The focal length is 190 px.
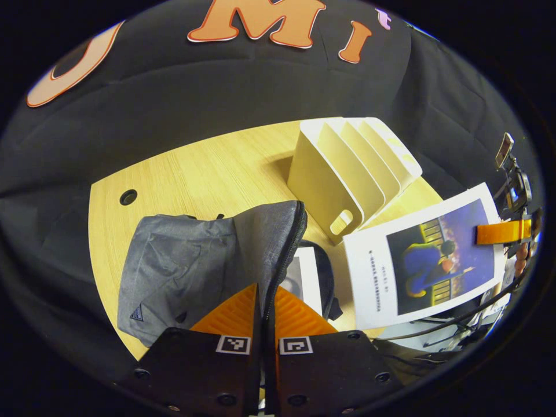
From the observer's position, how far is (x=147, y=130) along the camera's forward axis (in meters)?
0.379

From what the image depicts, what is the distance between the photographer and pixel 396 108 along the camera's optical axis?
0.592 m

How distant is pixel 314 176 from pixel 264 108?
1.265 ft

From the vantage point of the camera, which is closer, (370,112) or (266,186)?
(266,186)

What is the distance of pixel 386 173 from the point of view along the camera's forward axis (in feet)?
1.251

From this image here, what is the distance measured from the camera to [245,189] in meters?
0.451

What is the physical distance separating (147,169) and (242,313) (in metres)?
0.545

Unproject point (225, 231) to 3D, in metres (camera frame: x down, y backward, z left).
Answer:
(0.047, -0.314, 0.092)

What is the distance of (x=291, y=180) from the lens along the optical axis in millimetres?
458

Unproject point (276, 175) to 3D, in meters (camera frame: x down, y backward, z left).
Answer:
(-0.103, -0.495, 0.003)

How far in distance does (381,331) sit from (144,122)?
32.55 inches

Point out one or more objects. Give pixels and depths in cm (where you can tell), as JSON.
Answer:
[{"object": "small triangular badge", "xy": [136, 313], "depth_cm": 19.1}, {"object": "grey schoolbag", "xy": [182, 266], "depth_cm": 26.9}, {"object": "book", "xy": [423, 255]}]

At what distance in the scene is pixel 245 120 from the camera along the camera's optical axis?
1.860ft

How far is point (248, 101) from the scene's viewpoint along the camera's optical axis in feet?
1.626

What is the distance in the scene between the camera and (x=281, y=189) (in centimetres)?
46.7

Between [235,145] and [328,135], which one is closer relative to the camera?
[328,135]

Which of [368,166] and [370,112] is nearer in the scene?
[368,166]

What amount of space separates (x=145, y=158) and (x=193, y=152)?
165 mm
